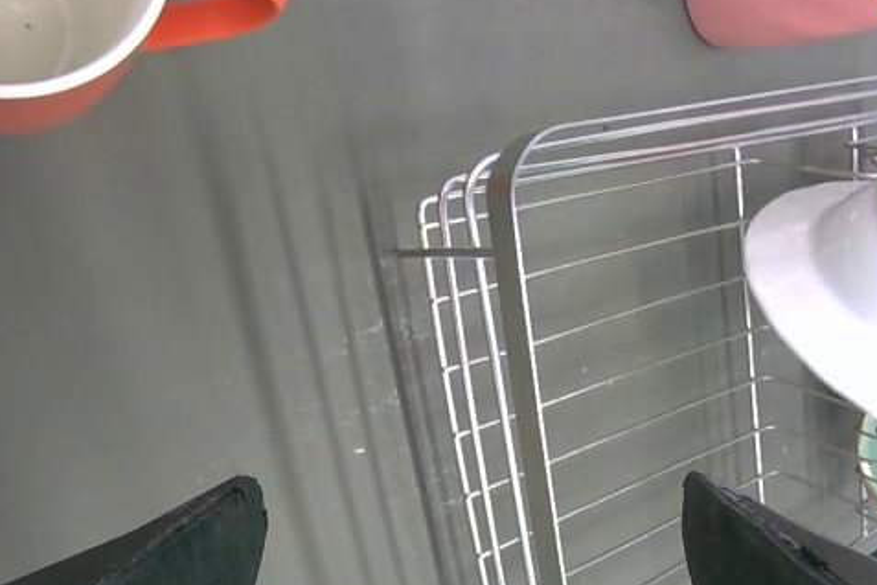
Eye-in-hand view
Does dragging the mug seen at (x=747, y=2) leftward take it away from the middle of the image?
no
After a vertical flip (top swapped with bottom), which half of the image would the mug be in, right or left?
right
